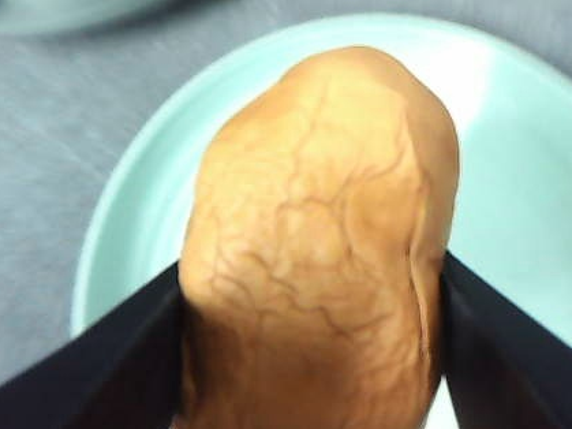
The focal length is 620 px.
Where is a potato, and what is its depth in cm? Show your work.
Location: (318, 228)
Edges: (186, 244), (440, 267)
Apparent size = √((440 − 186)² + (267 − 244)²) = 255 px
Real size ≈ 4.2 cm
Distance = focal length × real size ÷ apparent size = 620 × 4.2 ÷ 255 = 10.2 cm
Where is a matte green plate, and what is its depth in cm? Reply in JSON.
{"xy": [567, 222], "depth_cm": 21.6}
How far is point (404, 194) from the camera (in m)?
0.097
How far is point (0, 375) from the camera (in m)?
0.244
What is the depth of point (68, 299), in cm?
24.7
